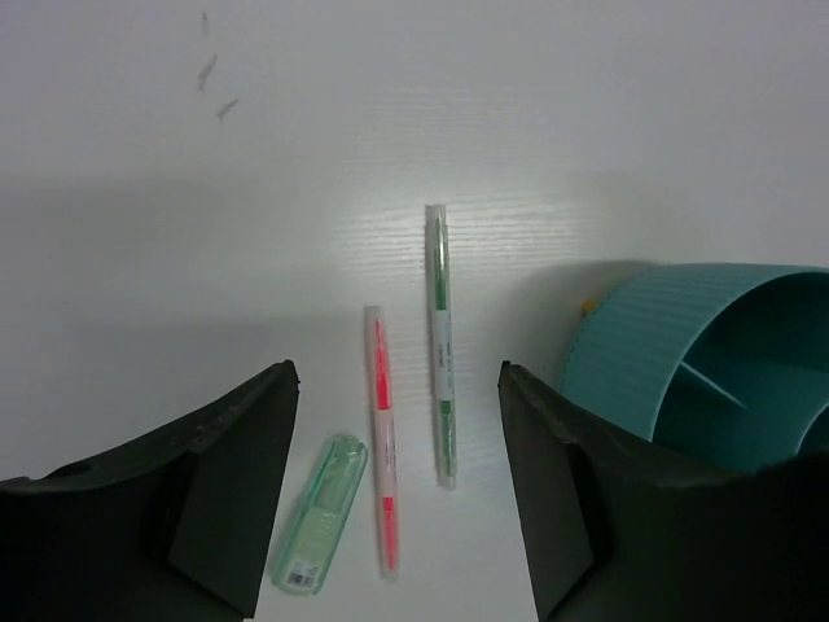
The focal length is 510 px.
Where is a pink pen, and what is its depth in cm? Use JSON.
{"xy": [378, 349], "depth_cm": 25.9}
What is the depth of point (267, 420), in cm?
12.3
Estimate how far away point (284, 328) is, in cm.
24.8
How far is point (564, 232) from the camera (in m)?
0.278
